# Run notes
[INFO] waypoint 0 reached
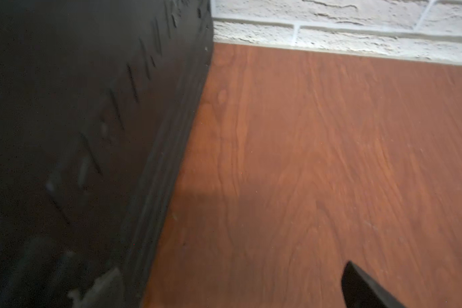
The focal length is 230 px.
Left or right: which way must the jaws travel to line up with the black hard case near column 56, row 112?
left
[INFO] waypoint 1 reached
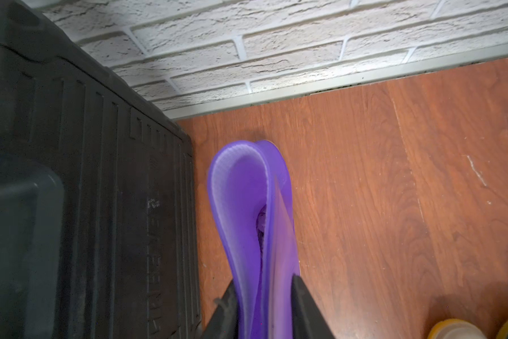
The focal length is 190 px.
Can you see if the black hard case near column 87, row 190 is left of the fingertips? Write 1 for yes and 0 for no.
1
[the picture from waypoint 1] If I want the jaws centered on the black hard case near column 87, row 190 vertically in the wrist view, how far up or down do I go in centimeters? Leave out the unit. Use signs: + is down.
-0.2
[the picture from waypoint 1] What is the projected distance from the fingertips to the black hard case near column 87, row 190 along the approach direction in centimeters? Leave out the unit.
8.0
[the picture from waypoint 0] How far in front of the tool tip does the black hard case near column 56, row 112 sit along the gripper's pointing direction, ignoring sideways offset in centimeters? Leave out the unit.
1.0
